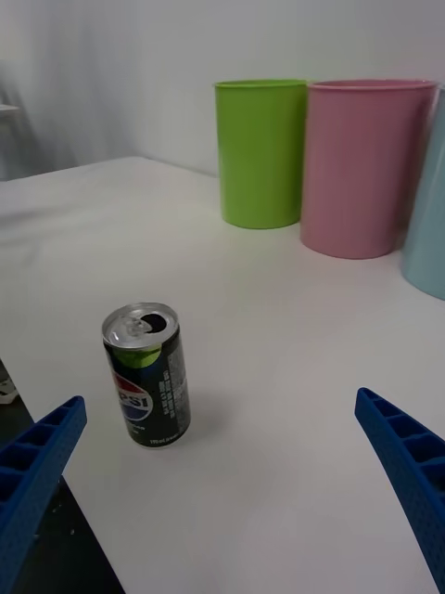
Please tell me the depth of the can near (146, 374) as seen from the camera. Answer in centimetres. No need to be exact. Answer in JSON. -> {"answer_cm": 24}
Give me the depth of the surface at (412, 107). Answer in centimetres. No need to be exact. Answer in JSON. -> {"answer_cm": 42}
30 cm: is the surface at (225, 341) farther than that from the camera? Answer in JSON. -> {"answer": true}
